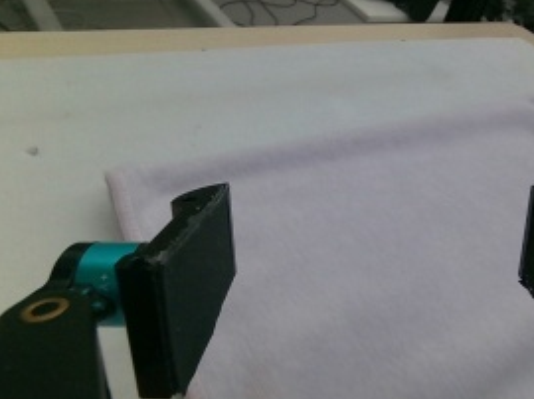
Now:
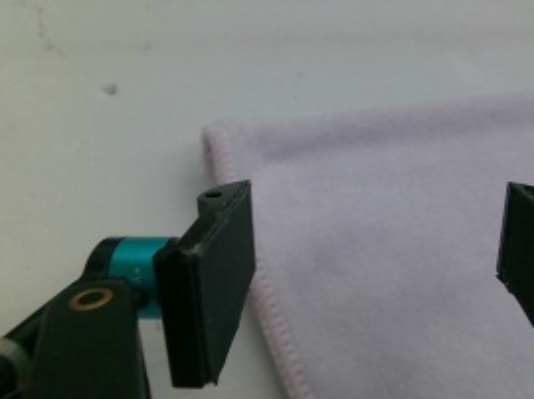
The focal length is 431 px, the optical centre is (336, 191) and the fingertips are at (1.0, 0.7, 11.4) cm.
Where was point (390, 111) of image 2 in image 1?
[272, 148]
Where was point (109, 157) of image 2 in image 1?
[31, 203]
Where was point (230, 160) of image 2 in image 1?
[127, 194]
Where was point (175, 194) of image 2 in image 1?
[88, 227]
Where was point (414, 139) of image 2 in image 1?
[289, 168]
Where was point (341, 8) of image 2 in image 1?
[238, 70]
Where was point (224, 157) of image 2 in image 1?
[121, 192]
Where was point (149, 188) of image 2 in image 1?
[65, 224]
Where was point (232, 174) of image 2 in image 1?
[129, 205]
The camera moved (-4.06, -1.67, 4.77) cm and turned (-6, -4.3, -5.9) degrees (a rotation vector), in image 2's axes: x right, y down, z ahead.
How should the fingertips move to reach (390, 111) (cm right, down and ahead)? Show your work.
In image 1: (272, 148)
Lens distortion: small
Without the rotation = (272, 148) rotated by (6, 4.3, 5.9) degrees = (311, 98)
Parallax in x = 311 - 390 = -79 px
Pixels from centre = 311 - 336 = -25 px
Depth = (focal length * move right - pixels from centre * move ahead) / parallax = (431 * (-4.06) - (-25) * 4.77) / (-79) = (-1749.86 - (-119.25)) / (-79) = -1630.61 / (-79) = 20.6 cm
Right of the camera = (x - centre x) * depth / focal length = (390 - 336) * 20.6 / 431 = 2.6 cm
Down from the camera = (y - centre y) * depth / focal length = (111 - 191) * 20.6 / 431 = -3.8 cm
From the fingertips = (right, down, depth) - fingertips = (2.6, -3.8, 20.6) - (1.0, 0.7, 11.4) = (1.6, -4.5, 9.2) cm
If I closed now, would that point be between the fingertips? no
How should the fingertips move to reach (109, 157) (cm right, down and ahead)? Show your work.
In image 1: (31, 203)
Lens distortion: small, but the point shifts too little to triangulate reliably
Estimated depth: about 15.5 cm
Right of the camera = (x - centre x) * depth / focal length = (109 - 336) * 15.5 / 431 = -8.2 cm
Down from the camera = (y - centre y) * depth / focal length = (157 - 191) * 15.5 / 431 = -1.2 cm
From the fingertips = (right, down, depth) - fingertips = (-8.2, -1.2, 15.5) - (1.0, 0.7, 11.4) = (-9.2, -1.9, 4.1) cm
If I closed now, would that point be between the fingertips? no
